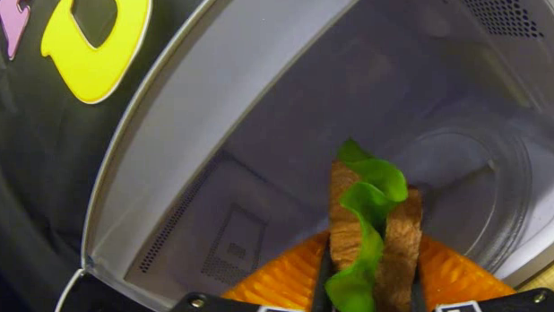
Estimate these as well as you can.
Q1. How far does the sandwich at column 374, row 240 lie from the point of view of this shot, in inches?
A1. 4.0 inches

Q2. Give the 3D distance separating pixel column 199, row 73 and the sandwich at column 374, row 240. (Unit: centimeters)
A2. 8.8 centimeters

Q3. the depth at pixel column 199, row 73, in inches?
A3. 3.0 inches

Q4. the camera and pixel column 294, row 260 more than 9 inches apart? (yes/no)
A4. No

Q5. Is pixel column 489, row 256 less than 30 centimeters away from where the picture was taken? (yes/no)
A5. Yes

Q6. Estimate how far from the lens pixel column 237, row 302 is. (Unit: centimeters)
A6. 7.7 centimeters

